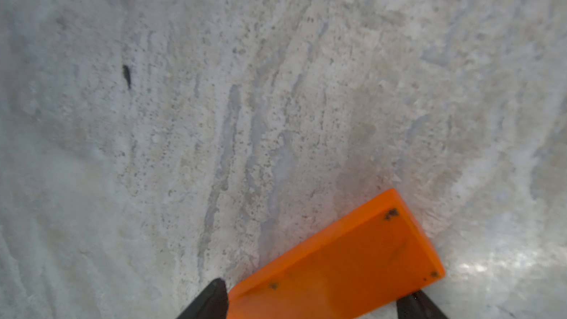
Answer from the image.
1. Need the vertical delta between the gripper's pointing axis and the orange block located at (331, 279) in tool coordinates. A rough figure will do. Answer in a sentence.
Shift 0.01m up to line up.
